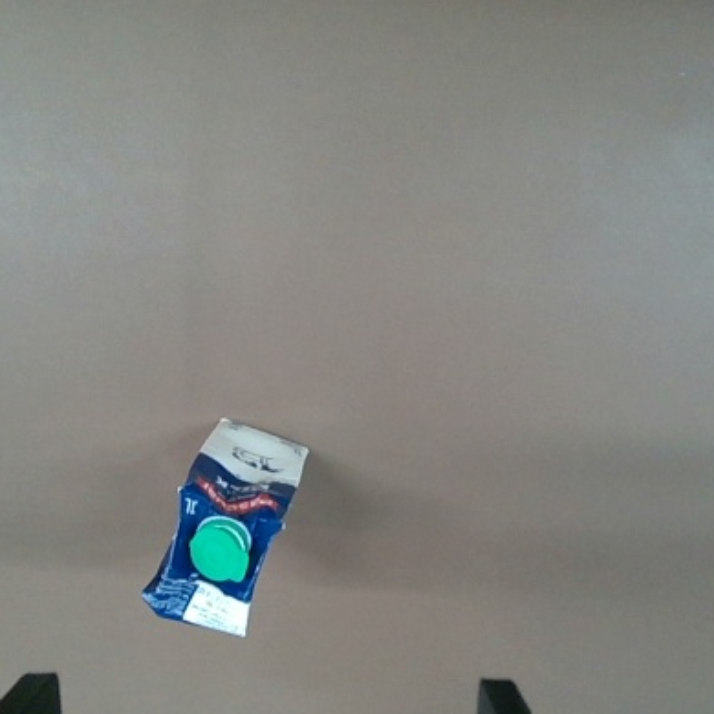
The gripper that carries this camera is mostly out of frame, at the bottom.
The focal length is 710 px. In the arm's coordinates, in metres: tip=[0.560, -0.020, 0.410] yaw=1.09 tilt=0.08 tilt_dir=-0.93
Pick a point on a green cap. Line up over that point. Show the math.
Green cap: at (222, 540)
Spot straight below the gripper: (322, 416)
Error right in the picture ≈ -0.050 m
Error up in the picture ≈ -0.036 m
Picture right, in the arm's axes = (cos(yaw), sin(yaw)) = (cos(1.09), sin(1.09)) = (0.462, 0.887)
Picture up, in the arm's axes = (-sin(yaw), cos(yaw)) = (-0.887, 0.462)
Move = error right × picture right + error up × picture up = -0.050 × (0.462, 0.887) + (-0.036) × (-0.887, 0.462) = (0.009, -0.061) m
Target = tip + move = (0.560, -0.020) + (0.009, -0.061) = (0.569, -0.081) m
Length of the move = √(0.009² + (-0.061)²) = 0.062 m
Lined up before the move (within 0.02 m)? 0.062 ≥ 0.02, so no
